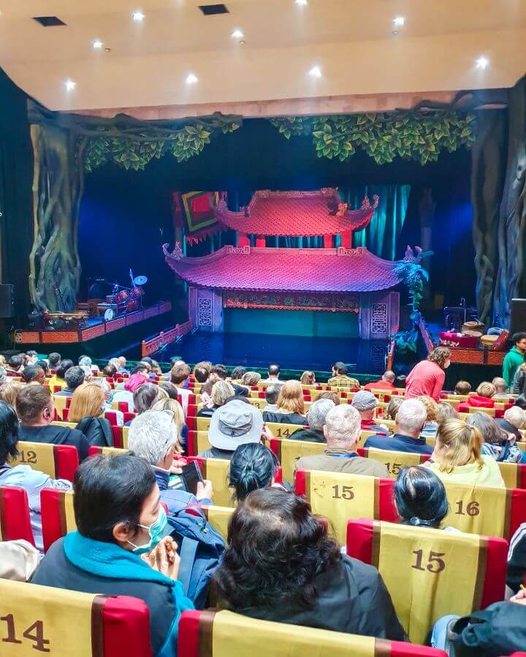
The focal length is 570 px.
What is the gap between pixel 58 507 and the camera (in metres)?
2.04

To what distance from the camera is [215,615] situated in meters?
1.19

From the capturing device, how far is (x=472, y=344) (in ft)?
32.1

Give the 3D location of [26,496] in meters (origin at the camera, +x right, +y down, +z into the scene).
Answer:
(-0.84, 0.60, 2.03)

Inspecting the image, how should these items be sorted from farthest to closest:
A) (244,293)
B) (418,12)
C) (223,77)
(244,293) → (223,77) → (418,12)

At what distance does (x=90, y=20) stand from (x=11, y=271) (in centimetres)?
495

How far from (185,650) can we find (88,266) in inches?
595

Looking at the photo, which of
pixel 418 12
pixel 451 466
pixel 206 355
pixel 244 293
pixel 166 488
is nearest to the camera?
pixel 166 488

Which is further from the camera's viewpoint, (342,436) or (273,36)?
(273,36)

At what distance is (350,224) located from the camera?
1453 centimetres

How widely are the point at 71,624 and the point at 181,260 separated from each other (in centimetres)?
1436

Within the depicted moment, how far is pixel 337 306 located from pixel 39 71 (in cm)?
853

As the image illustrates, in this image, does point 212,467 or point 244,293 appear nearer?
point 212,467

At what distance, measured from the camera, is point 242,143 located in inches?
433

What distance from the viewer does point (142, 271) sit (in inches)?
643

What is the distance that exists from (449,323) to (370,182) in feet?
12.3

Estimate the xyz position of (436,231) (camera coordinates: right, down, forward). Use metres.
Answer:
(4.31, -2.42, 14.21)

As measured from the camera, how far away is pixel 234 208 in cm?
1570

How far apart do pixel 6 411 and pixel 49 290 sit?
10.5 meters

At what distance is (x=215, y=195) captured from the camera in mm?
15328

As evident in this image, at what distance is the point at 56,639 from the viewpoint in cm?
129

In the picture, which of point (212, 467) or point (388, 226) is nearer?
point (212, 467)

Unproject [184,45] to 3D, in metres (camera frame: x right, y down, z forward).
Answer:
(-1.31, -4.73, 9.56)
